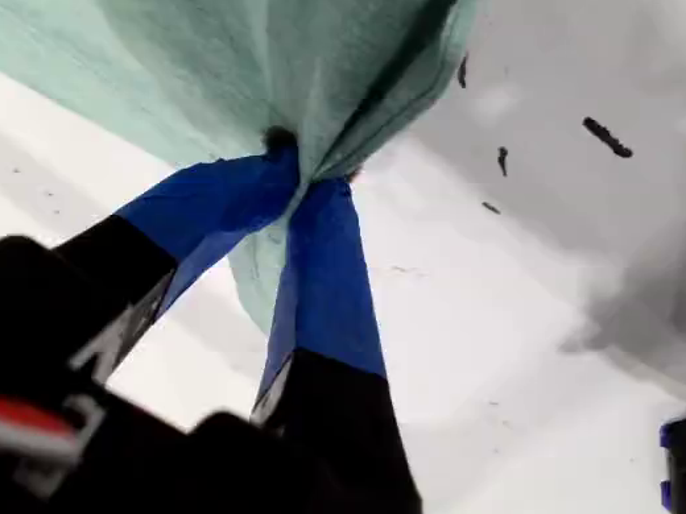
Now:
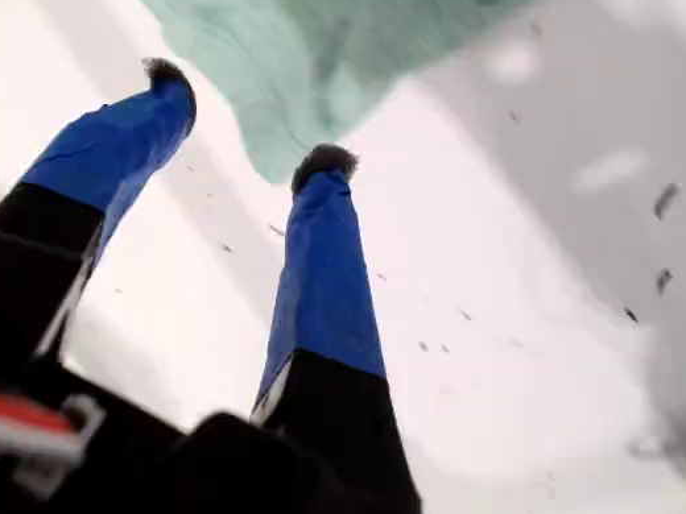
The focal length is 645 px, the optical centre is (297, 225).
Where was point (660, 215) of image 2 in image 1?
[466, 87]
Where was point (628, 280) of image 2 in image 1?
[469, 168]
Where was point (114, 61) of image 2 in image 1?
out of view
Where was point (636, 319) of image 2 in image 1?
[496, 209]
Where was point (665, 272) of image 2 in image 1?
[499, 148]
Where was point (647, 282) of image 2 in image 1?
[487, 166]
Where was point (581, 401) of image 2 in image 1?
[486, 314]
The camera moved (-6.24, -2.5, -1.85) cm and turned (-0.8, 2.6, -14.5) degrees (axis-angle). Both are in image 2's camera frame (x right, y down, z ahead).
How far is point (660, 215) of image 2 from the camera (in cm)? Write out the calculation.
In image 1: (466, 87)
Lens distortion: small
With the camera's turn undone = (466, 87) rotated by (0.8, -2.6, 14.5) degrees = (466, 122)
Parallax in x = 466 - 660 = -194 px
Pixels from centre = 466 - 297 = 169 px
Depth = (focal length * move right - pixels from centre * move ahead) / parallax = (645 * (-6.24) - 169 * (-1.85)) / (-194) = (-4024.8 - (-312.65)) / (-194) = -3712.15 / (-194) = 19.1 cm
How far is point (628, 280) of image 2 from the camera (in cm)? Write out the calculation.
In image 1: (469, 168)
Lens distortion: small
With the camera's turn undone = (469, 168) rotated by (0.8, -2.6, 14.5) degrees = (448, 200)
Parallax in x = 448 - 628 = -180 px
Pixels from centre = 448 - 297 = 151 px
Depth = (focal length * move right - pixels from centre * move ahead) / parallax = (645 * (-6.24) - 151 * (-1.85)) / (-180) = (-4024.8 - (-279.35)) / (-180) = -3745.45 / (-180) = 20.8 cm
